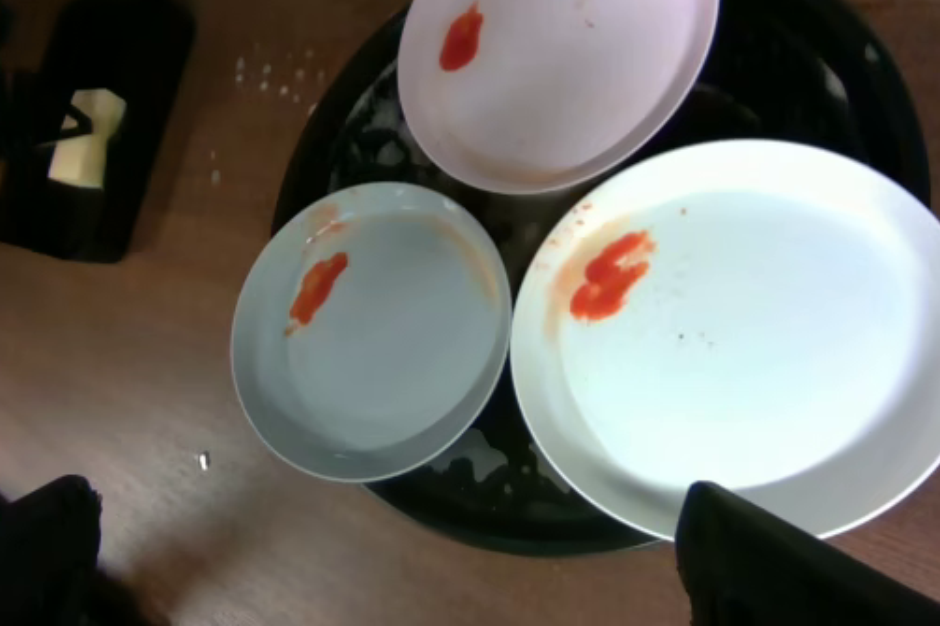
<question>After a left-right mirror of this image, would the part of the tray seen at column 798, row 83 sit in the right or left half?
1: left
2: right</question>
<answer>1</answer>
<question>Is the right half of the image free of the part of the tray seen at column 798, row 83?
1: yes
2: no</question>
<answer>2</answer>
